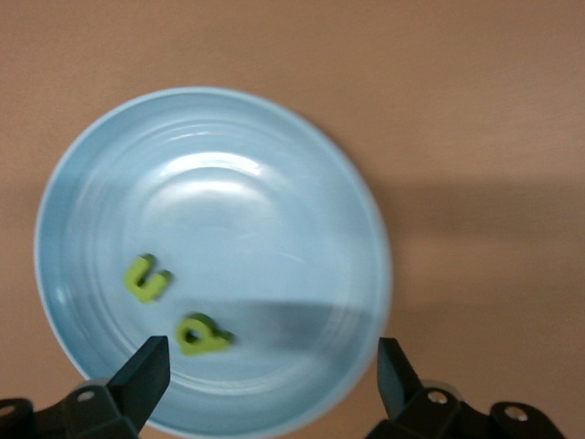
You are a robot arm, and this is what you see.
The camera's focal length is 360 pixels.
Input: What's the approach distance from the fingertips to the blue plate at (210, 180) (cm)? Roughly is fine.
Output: 5 centimetres
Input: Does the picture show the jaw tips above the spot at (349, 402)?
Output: yes
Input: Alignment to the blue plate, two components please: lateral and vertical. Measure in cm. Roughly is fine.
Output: left 4 centimetres / up 8 centimetres
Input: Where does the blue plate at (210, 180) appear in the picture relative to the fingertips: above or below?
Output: above
